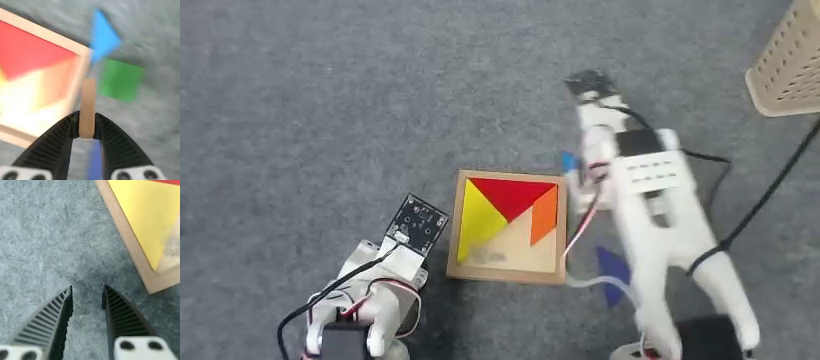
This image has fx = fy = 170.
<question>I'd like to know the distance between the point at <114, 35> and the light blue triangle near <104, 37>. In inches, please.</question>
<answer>About 0.4 inches</answer>
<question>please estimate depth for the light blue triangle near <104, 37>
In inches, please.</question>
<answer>About 5.8 inches</answer>
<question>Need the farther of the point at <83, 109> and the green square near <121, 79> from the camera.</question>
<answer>The green square near <121, 79></answer>
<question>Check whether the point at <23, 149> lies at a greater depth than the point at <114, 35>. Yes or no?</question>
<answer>Yes</answer>
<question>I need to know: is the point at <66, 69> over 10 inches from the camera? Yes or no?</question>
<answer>No</answer>
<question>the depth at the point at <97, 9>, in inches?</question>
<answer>About 5.8 inches</answer>
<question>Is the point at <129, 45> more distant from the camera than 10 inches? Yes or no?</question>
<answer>No</answer>
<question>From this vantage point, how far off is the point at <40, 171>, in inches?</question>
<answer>About 2.9 inches</answer>
